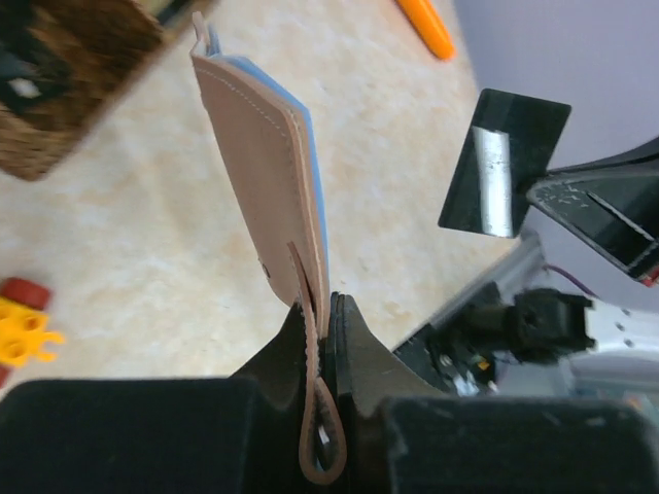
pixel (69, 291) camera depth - 0.295 m.
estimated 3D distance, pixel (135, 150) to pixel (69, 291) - 0.115 m.
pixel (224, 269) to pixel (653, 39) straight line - 0.668 m.
